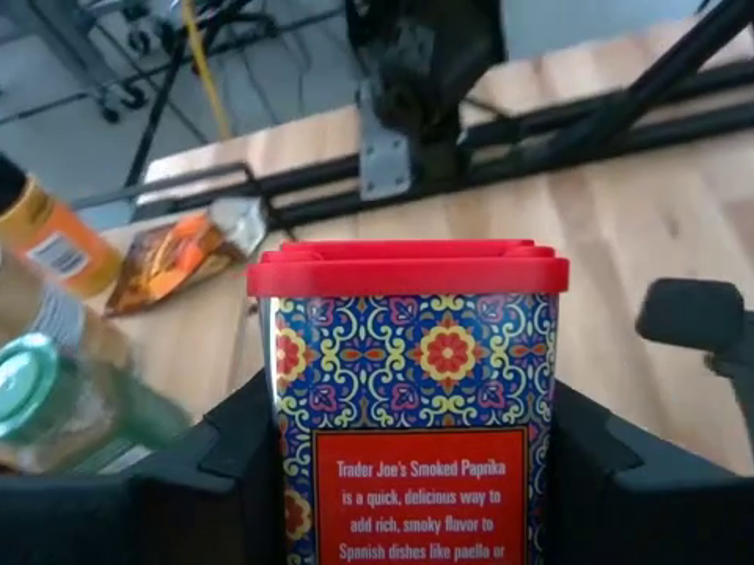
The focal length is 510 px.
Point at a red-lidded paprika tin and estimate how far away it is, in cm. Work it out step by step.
Pixel: (410, 324)
Opposite edges: (274, 403), (551, 401)
Size in the image = sqrt((551 - 274)^2 + (403 - 401)^2) = 277 px
Physical size: about 3.8 cm
Depth = focal length * physical size / size in the image = 510 * 3.8 / 277 = 7.0 cm
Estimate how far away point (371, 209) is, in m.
0.534
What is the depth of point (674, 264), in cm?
39.8
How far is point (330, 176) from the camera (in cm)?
55.9
